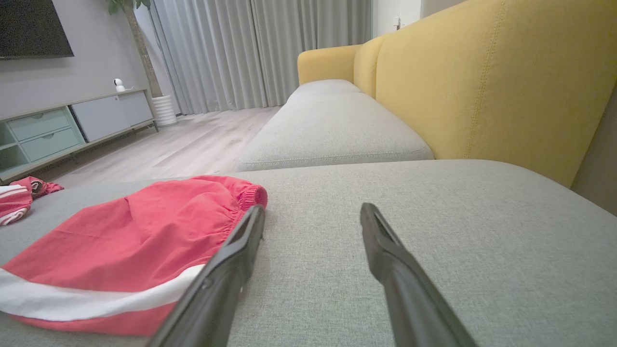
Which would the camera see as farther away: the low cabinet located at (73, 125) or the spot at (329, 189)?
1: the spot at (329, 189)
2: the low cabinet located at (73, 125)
2
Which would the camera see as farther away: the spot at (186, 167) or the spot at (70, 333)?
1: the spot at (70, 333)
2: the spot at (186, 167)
2
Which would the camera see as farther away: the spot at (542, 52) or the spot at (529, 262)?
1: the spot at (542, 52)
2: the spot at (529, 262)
1
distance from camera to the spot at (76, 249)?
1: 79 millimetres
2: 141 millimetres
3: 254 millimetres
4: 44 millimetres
3
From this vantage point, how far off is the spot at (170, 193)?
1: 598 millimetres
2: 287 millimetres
2
